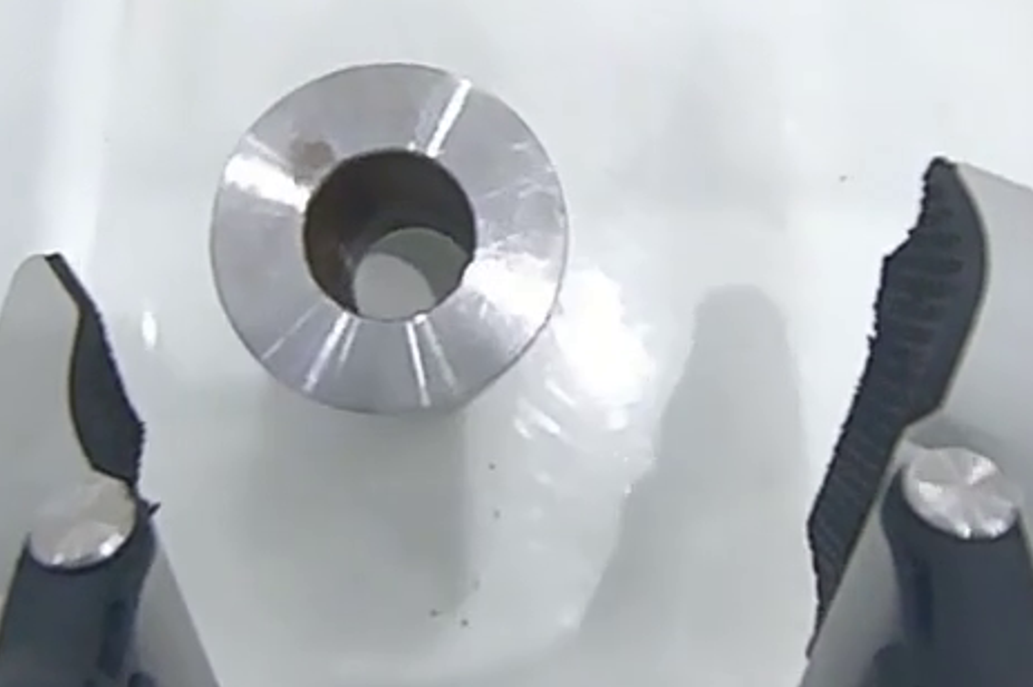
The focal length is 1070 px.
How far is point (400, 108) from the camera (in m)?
0.12
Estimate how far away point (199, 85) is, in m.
0.17
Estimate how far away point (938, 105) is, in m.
0.17
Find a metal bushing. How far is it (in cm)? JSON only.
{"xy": [387, 217], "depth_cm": 12.5}
